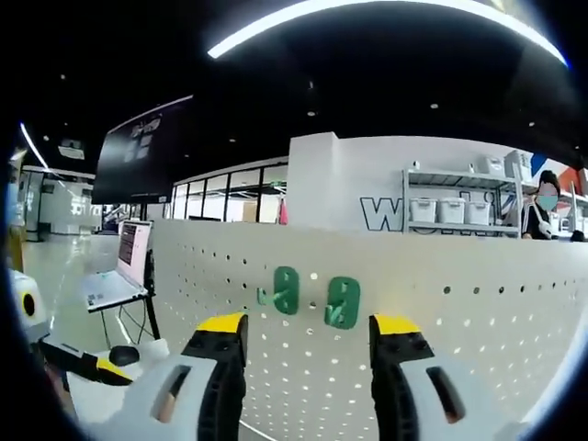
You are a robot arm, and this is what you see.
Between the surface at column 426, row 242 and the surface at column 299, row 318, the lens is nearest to the surface at column 426, row 242.
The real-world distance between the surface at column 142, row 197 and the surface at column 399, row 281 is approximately 662 mm.
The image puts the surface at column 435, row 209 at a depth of 1670 mm.
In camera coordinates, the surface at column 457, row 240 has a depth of 103 mm.
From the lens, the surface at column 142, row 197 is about 440 mm away.
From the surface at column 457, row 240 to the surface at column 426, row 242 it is 25 mm.
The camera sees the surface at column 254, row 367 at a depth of 182 mm.
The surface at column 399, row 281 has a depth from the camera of 122 mm.
